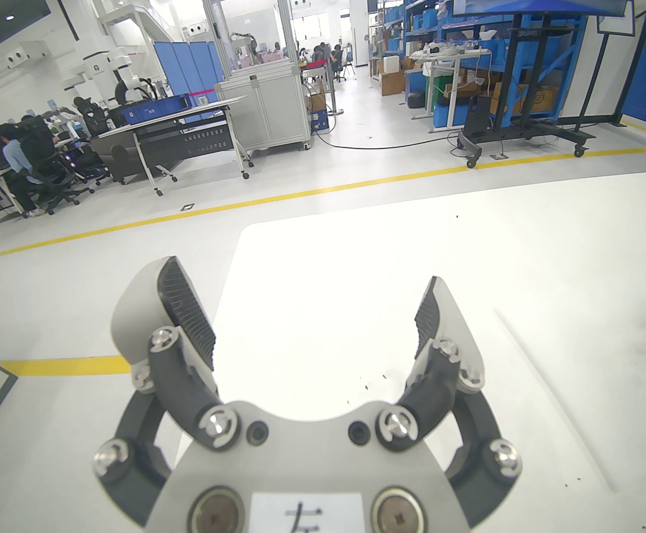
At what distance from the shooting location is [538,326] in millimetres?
274

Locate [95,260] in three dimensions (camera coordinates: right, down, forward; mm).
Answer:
(-1891, -48, 1995)

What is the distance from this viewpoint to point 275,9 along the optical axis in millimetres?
2332

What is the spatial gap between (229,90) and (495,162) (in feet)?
9.360

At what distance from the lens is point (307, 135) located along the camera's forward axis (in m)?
3.050

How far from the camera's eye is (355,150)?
2717 millimetres

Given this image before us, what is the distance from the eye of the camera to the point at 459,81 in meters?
2.506

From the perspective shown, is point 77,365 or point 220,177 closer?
point 77,365

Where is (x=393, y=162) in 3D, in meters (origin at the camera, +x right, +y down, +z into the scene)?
(0.778, -1.017, 2.337)

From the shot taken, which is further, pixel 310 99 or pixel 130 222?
pixel 310 99

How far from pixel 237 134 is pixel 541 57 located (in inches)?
120.08

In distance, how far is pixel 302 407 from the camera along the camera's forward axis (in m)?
0.261

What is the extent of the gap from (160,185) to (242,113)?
1.362 meters

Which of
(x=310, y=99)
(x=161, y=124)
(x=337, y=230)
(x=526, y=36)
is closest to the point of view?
(x=337, y=230)

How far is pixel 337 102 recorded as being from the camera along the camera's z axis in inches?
185.42

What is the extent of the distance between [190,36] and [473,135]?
620.3cm

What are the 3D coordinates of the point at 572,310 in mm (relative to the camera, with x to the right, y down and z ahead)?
(321, 55, 277)

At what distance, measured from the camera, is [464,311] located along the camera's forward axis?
306 millimetres

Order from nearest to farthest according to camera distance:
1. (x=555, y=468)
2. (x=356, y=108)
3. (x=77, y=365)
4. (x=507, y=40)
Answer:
(x=555, y=468) → (x=77, y=365) → (x=507, y=40) → (x=356, y=108)

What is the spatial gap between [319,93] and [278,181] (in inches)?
77.04

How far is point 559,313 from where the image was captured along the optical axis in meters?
0.279

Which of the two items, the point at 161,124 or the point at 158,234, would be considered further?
the point at 161,124

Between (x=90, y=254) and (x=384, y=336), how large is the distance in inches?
109.58
